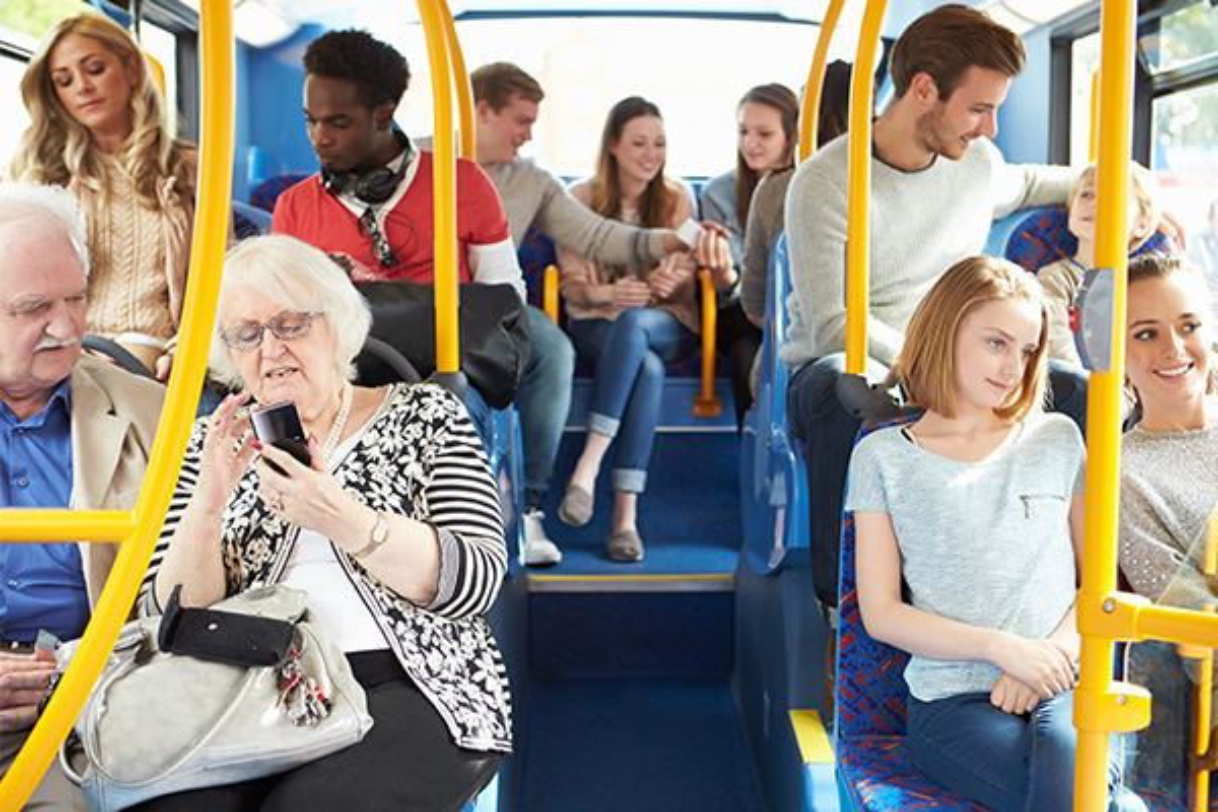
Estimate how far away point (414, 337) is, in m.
2.428
